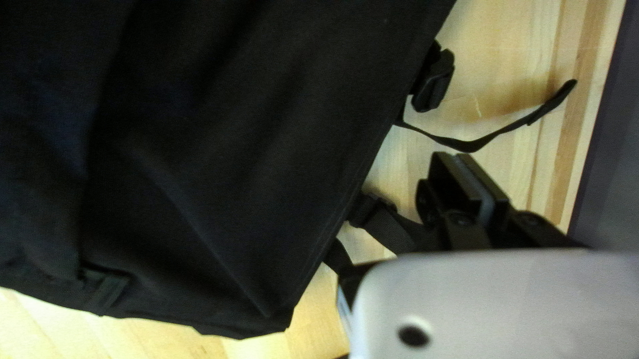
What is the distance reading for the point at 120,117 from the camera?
0.143m

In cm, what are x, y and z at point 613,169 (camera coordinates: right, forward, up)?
(42.3, 49.0, 0.7)

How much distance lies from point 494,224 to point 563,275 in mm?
46

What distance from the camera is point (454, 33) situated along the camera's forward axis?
0.857 feet

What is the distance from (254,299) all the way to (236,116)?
112 millimetres

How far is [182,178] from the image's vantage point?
0.156 m

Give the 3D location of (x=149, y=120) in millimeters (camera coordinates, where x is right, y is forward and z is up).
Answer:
(-68, 146, 23)

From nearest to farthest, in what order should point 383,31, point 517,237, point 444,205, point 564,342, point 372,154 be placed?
point 564,342 → point 517,237 → point 444,205 → point 383,31 → point 372,154

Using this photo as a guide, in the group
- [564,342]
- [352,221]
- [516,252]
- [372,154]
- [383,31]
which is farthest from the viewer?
[352,221]

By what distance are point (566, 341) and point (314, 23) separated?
0.141 meters

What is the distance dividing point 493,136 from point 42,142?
0.306 metres

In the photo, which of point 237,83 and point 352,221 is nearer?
point 237,83

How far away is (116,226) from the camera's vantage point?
0.519 ft

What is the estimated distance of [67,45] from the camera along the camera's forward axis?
0.114m

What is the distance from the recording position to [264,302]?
0.695ft

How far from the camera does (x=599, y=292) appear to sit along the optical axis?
7.4cm

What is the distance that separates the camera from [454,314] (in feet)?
0.236

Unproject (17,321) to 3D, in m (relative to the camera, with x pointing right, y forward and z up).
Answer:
(-0.211, 0.250, -0.106)

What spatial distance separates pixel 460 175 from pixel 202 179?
112 mm

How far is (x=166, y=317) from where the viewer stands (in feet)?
0.681

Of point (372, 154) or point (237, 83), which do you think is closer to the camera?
point (237, 83)

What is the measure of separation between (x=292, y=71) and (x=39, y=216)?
0.117 metres

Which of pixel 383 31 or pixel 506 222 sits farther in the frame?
pixel 383 31
